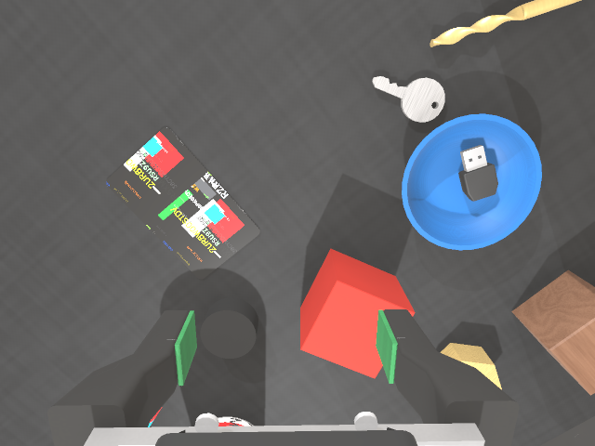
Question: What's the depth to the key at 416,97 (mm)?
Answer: approximately 227 mm

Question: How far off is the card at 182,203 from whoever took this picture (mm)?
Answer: approximately 250 mm

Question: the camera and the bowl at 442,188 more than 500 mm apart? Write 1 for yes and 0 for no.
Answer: 0

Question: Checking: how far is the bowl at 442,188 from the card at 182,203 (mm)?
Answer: approximately 160 mm

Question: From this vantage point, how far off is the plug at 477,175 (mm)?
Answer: approximately 231 mm

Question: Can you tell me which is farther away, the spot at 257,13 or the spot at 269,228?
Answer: the spot at 269,228

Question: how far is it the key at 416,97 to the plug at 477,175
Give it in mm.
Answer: approximately 57 mm

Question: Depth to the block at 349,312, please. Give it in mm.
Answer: approximately 220 mm

